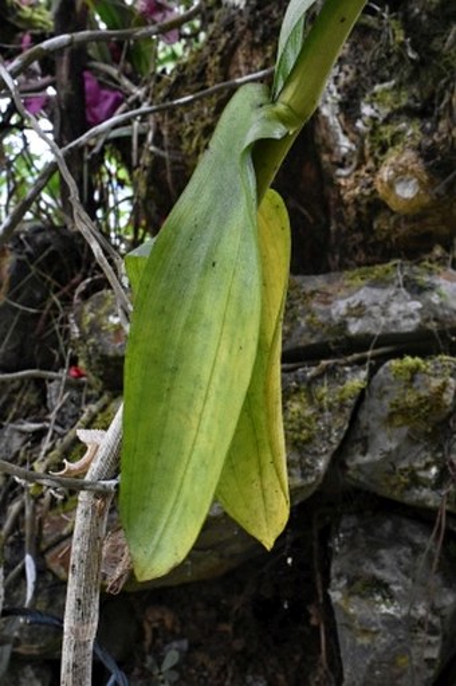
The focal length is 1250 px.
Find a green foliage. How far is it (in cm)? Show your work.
Position in the image: (262, 398)
Endpoints: (254, 534), (275, 193)
Span in the image = √((275 − 254)² + (534 − 193)²) = 342 px
Real span ≈ 15.4 cm
Distance = focal length × real span ÷ span in the image = 1250 × 15.4 ÷ 342 = 56.3 cm
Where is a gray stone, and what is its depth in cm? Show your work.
Position in the image: (317, 420)
Endpoints: (294, 502), (334, 364)
Span in the image = √((334 − 294)² + (502 − 364)²) = 144 px
Real span ≈ 10.1 cm
Distance = focal length × real span ÷ span in the image = 1250 × 10.1 ÷ 144 = 87.7 cm
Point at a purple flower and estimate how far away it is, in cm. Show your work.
Position in the image: (99, 101)
Endpoints: (89, 71), (105, 120)
Span in the image = √((105 − 89)² + (120 − 71)²) = 52 px
Real span ≈ 4.6 cm
Distance = focal length × real span ÷ span in the image = 1250 × 4.6 ÷ 52 = 110.6 cm
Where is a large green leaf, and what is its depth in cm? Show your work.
Position in the image: (192, 343)
Endpoints: (148, 576), (248, 85)
Span in the image = √((248 − 148)² + (576 − 85)²) = 501 px
Real span ≈ 19.6 cm
Distance = focal length × real span ÷ span in the image = 1250 × 19.6 ÷ 501 = 48.9 cm
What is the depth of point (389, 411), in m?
0.876
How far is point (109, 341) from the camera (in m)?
0.951
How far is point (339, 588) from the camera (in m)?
0.888
